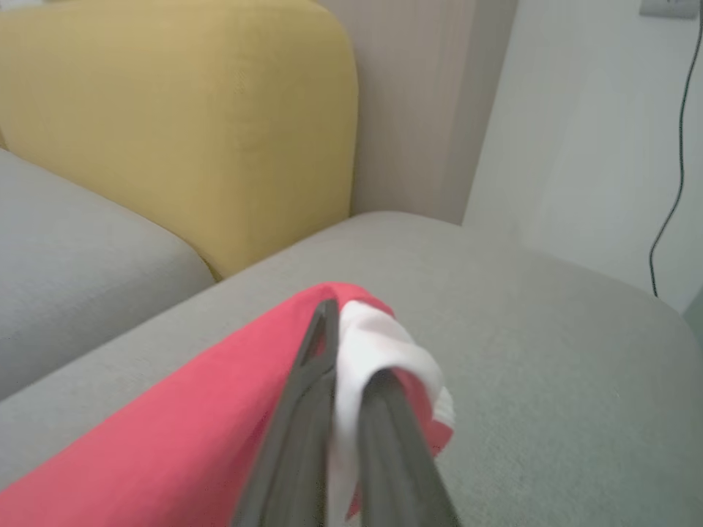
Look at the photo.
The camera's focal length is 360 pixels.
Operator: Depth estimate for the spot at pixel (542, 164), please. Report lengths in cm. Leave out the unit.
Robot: 80
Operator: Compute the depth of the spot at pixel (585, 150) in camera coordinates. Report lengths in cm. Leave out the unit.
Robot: 75
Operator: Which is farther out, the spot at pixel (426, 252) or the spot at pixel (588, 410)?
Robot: spot at pixel (426, 252)
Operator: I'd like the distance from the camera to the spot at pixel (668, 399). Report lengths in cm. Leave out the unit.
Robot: 31
